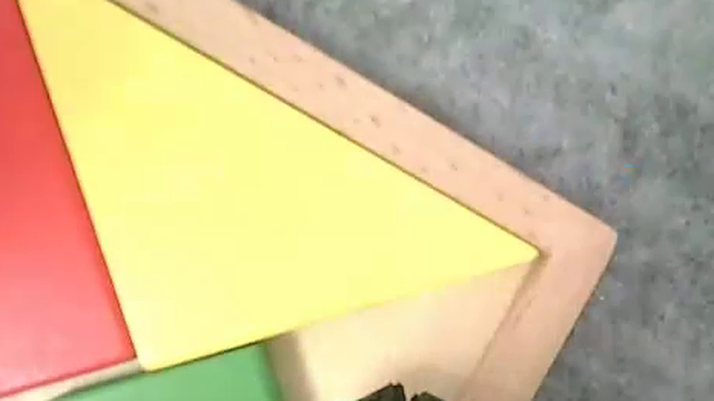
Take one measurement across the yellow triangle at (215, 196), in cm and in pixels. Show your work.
True size ≈ 4.7 cm
Edges: (133, 339), (273, 97)
Size in pixels = √((273 − 133)² + (339 − 97)²) = 280 px
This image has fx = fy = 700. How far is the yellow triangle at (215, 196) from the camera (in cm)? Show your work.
Depth = focal length × true size ÷ size in pixels = 700 × 4.7 ÷ 280 = 11.8 cm
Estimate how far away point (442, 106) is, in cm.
13.0
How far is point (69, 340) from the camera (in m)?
0.119
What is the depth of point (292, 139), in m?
0.119
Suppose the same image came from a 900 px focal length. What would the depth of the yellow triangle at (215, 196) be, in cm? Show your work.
Depth = focal length × true size ÷ size in pixels = 900 × 4.7 ÷ 280 = 15.1 cm
